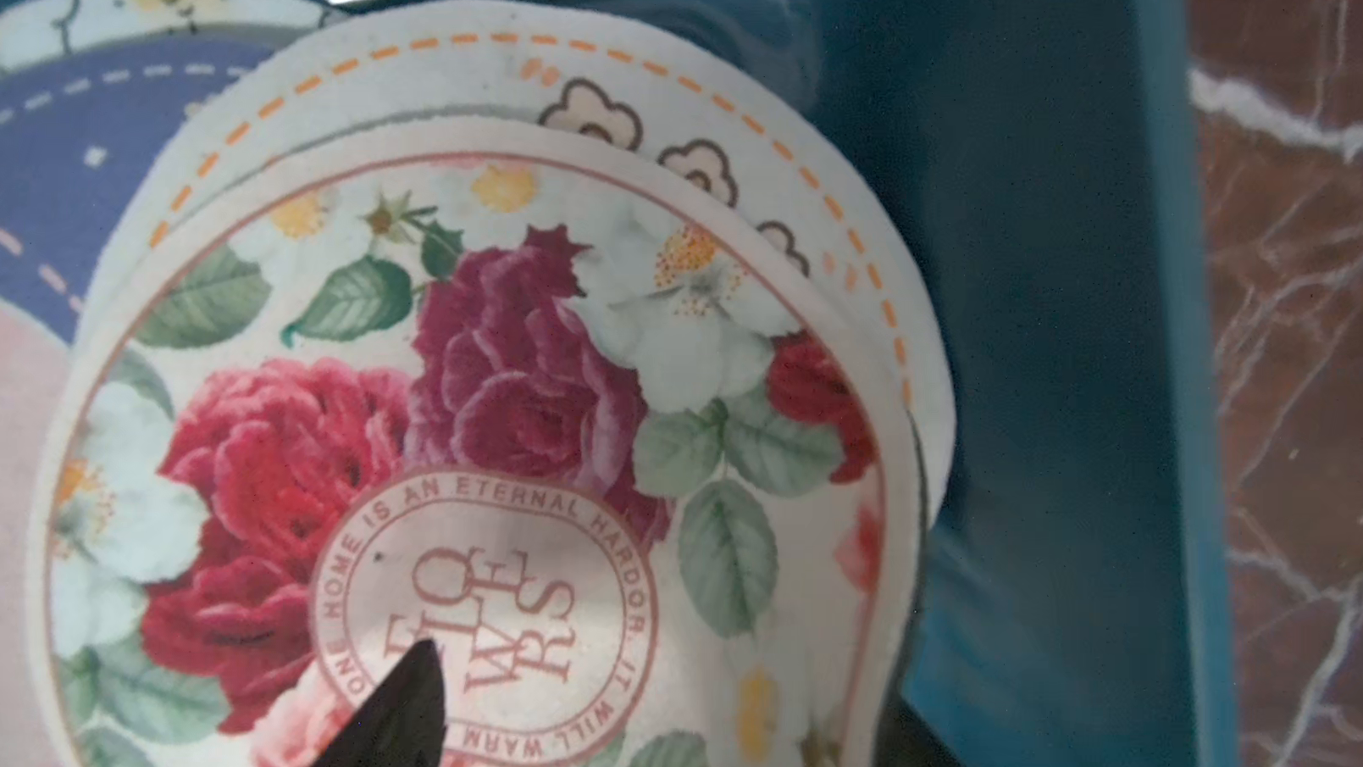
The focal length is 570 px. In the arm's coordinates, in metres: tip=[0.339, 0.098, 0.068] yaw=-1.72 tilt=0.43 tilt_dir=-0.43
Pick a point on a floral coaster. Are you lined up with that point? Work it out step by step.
Floral coaster: pixel (515, 420)
Where the gripper would land: (615, 596)
Offset right in the image: about -0.021 m
Offset up in the image: about 0.034 m
Image right, in the arm's axes = (cos(yaw), sin(yaw)) = (cos(-1.72), sin(-1.72)) = (-0.149, -0.989)
Image up, in the arm's axes = (-sin(yaw), cos(yaw)) = (0.989, -0.149)
Move = offset right * image right + offset up * image up = -0.021 * (-0.149, -0.989) + 0.034 * (0.989, -0.149) = (0.037, 0.016) m
New position = tip + move = (0.339, 0.098) + (0.037, 0.016) = (0.376, 0.114) m
Length of the move = sqrt(0.037^2 + 0.016^2) = 0.040 m
Lined up (within 0.02 m)? 0.040 >= 0.02, so no
